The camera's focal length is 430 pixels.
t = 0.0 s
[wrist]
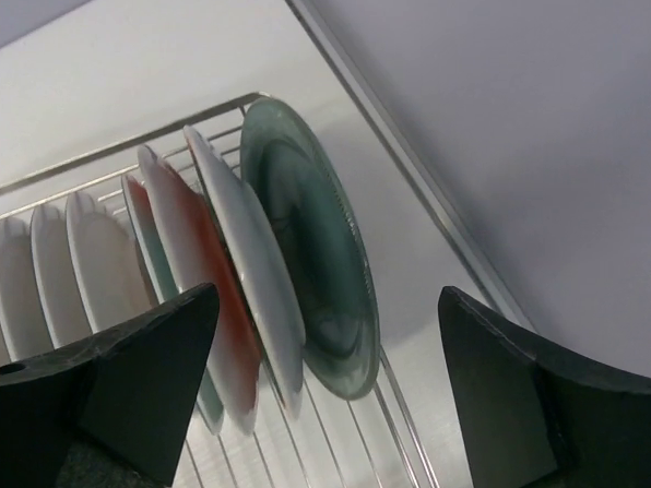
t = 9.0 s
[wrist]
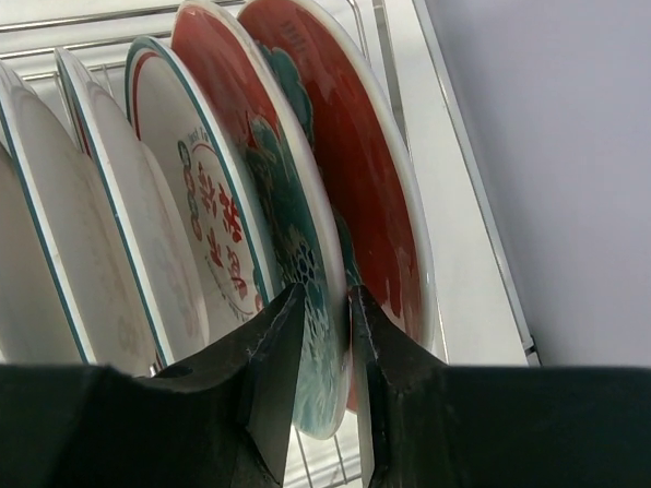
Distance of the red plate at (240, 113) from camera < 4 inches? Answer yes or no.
no

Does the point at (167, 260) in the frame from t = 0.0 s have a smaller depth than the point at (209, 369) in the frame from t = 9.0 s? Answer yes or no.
no

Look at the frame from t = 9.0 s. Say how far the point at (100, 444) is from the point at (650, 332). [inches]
15.8 inches

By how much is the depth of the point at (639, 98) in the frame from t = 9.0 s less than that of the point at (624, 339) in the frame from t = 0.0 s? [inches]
2.7 inches

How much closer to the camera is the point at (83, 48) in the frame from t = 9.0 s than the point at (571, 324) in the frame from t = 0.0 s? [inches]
3.2 inches

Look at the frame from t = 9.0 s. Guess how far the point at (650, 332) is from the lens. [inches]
12.8 inches

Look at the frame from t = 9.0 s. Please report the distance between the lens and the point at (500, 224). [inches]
17.2 inches

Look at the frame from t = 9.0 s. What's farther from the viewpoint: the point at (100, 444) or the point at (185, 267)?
the point at (185, 267)

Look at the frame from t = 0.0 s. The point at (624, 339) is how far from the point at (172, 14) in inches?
21.3 inches

